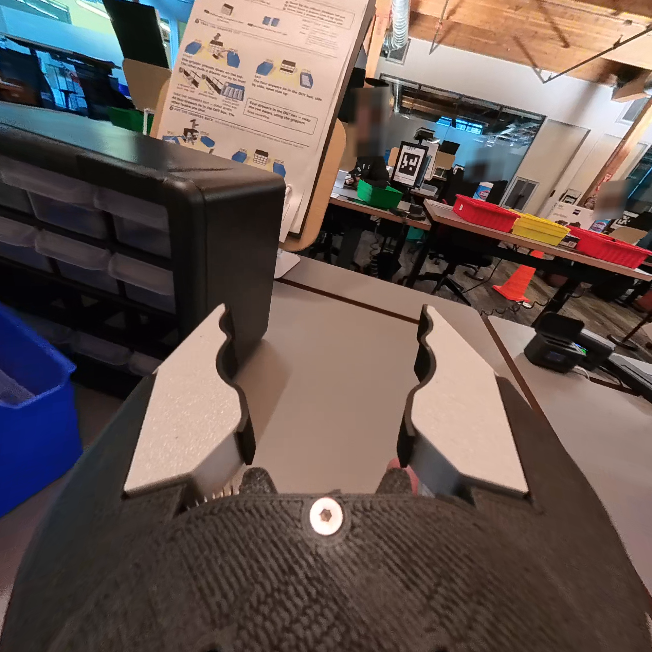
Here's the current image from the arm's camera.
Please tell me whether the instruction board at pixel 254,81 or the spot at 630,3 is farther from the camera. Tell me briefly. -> Farther: the spot at 630,3
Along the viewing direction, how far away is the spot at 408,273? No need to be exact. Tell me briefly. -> 2.9 m.
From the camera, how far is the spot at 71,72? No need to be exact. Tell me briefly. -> 3.6 m, roughly.
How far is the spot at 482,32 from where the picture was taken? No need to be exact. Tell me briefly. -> The spot at 482,32 sits about 4.7 m away.
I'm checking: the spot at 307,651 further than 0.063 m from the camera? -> No
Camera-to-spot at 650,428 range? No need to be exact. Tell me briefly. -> 0.4 m, roughly.
